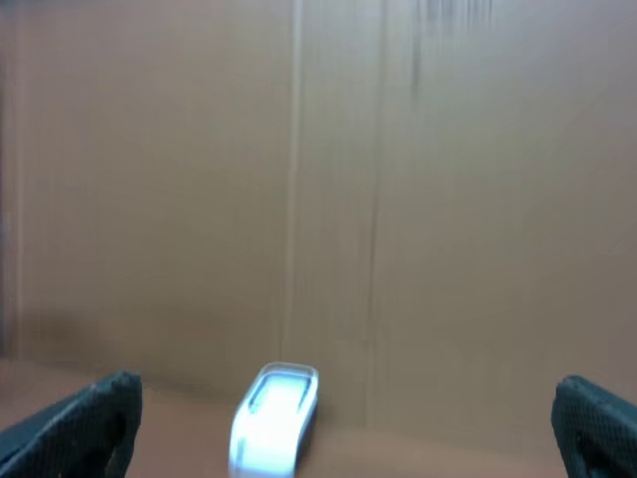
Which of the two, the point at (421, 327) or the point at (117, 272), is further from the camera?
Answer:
It would be the point at (117, 272).
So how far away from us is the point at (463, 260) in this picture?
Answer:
Around 605 mm.
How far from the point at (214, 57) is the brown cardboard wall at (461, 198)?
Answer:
About 485 mm, straight-line.
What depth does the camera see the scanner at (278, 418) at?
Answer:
It's about 553 mm away.
